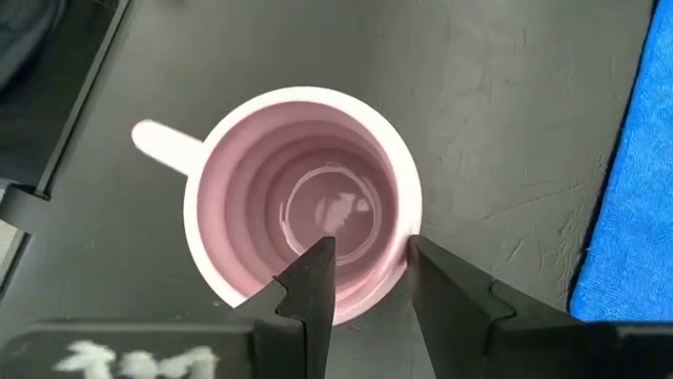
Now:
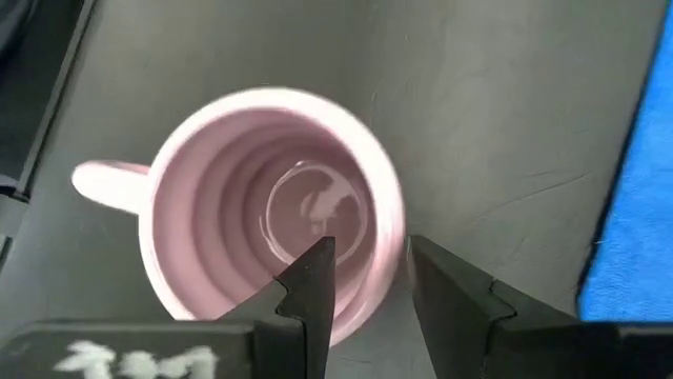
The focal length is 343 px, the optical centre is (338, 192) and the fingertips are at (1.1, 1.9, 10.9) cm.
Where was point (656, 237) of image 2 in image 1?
[639, 245]
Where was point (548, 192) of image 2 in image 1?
[542, 200]
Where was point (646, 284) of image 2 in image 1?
[630, 289]
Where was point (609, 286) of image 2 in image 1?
[597, 291]
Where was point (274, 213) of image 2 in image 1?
[294, 209]
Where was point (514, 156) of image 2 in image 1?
[511, 165]
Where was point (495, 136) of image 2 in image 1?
[494, 145]
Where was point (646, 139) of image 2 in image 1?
[629, 155]
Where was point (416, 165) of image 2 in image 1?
[422, 169]
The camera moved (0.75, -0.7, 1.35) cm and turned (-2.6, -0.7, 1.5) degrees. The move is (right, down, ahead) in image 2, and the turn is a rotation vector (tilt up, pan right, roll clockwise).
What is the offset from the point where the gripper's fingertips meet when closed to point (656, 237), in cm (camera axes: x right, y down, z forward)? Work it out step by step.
Match in image 1: (639, 245)
Lens distortion: small
With the camera's turn undone = (639, 245) rotated by (2.6, 0.7, -1.5) degrees = (646, 222)
Disparity in y = 222 - 237 = -15 px
Pixels from centre = 222 - 192 = 30 px
Depth = (focal length · move down - pixels from centre · move ahead) / disparity = (343 · (-0.7) - 30 · 1.35) / (-15) = (-240.1 - 40.5) / (-15) = -280.6 / (-15) = 18.7 cm
Right of the camera ≈ 17.6 cm
Down from the camera ≈ 2.5 cm
Offset = (right, down, depth) - fingertips = (17.6, 2.5, 18.7) - (1.1, 1.9, 10.9) = (16.5, 0.6, 7.8) cm
Between the fingers? no
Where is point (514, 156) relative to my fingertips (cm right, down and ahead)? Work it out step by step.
Match in image 1: (511, 165)
Lens distortion: small, but the shift is too small to rely on once the turn is undone
Depth by eye ≈ 19.7 cm
Right of the camera = (x - centre x) · depth / focal length = (514 - 338) · 19.7 / 343 = 10.1 cm
Down from the camera = (y - centre y) · depth / focal length = (156 - 192) · 19.7 / 343 = -2.1 cm
Offset = (right, down, depth) - fingertips = (10.1, -2.1, 19.7) - (1.1, 1.9, 10.9) = (9.0, -4.0, 8.8) cm
Between the fingers? no
